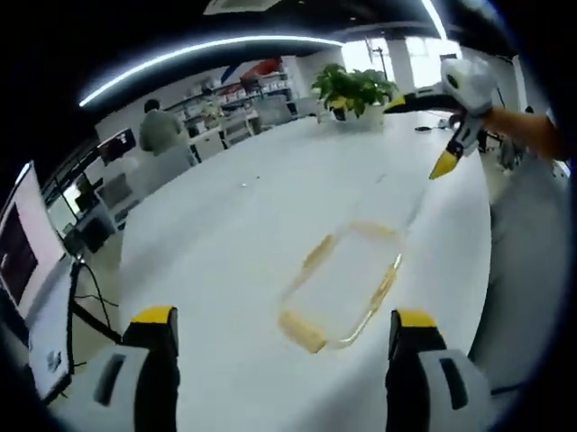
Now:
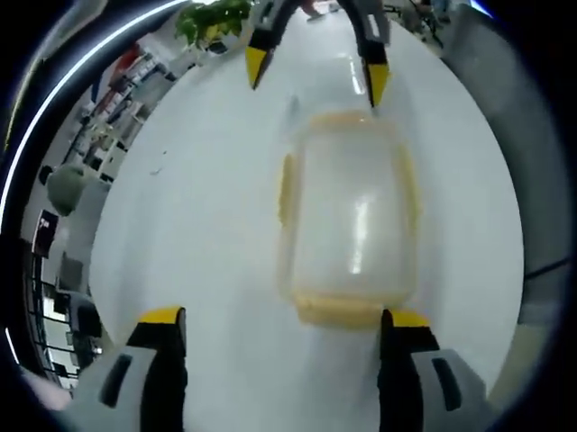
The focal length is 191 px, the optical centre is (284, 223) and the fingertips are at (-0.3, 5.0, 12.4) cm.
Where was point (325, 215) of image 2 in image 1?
[328, 278]
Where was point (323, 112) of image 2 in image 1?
[369, 220]
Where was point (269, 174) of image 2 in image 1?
[313, 238]
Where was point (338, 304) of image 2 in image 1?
[302, 323]
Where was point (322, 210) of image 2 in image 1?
[328, 274]
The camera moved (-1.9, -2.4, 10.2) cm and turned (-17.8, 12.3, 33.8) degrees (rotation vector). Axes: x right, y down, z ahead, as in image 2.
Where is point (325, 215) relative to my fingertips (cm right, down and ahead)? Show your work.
Match in image 1: (328, 278)
Lens distortion: too large to triangulate
Depth by eye ≈ 15.7 cm
Right of the camera = (x - centre x) × depth / focal length = (325 - 284) × 15.7 / 191 = 3.4 cm
Down from the camera = (y - centre y) × depth / focal length = (215 - 223) × 15.7 / 191 = -0.7 cm
From the fingertips = (right, down, depth) - fingertips = (3.4, -0.7, 15.7) - (-0.3, 5.0, 12.4) = (3.7, -5.7, 3.3) cm
Would closing now pinch that exact spot? no
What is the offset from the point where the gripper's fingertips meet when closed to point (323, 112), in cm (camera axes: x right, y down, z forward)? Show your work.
Match in image 1: (369, 220)
Lens distortion: too large to triangulate
Depth by eye ≈ 19.7 cm
Right of the camera ≈ 4.6 cm
Down from the camera ≈ -13.2 cm
From the fingertips = (right, down, depth) - fingertips = (4.6, -13.2, 19.7) - (-0.3, 5.0, 12.4) = (4.9, -18.2, 7.3) cm
Would closing now pinch that exact spot? no
